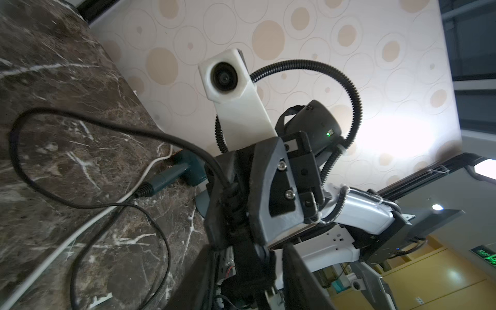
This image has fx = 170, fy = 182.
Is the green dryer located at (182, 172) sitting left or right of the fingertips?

left

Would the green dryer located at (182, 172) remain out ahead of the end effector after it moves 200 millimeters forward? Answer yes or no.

yes

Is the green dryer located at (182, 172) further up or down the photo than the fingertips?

up

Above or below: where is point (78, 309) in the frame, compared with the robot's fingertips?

below

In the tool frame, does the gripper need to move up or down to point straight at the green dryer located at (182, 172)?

down

